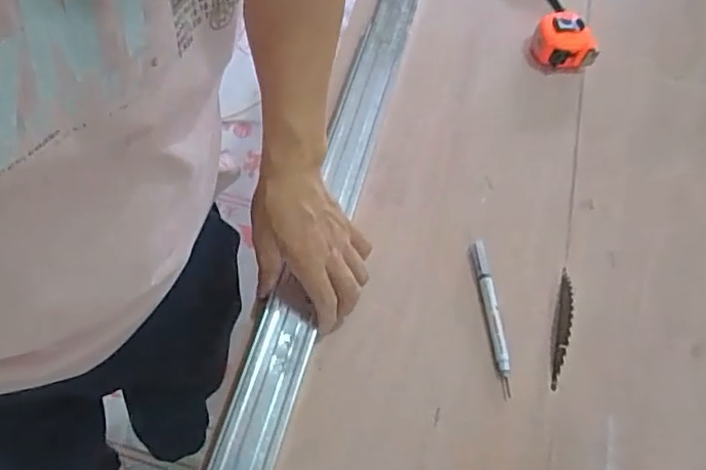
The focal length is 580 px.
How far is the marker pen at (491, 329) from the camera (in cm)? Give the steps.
Edges: (474, 241), (510, 395)
Physical size across the line of sight: about 15.8 cm
Size in the image = sqrt((510 - 474)^2 + (395 - 241)^2) = 158 px
Depth = focal length * physical size / size in the image = 580 * 15.8 / 158 = 58.0 cm
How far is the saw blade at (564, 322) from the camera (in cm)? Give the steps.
Edges: (570, 277), (552, 390)
Physical size across the line of sight: about 11.4 cm
Size in the image = sqrt((570 - 552)^2 + (390 - 277)^2) = 114 px
Depth = focal length * physical size / size in the image = 580 * 11.4 / 114 = 58.0 cm
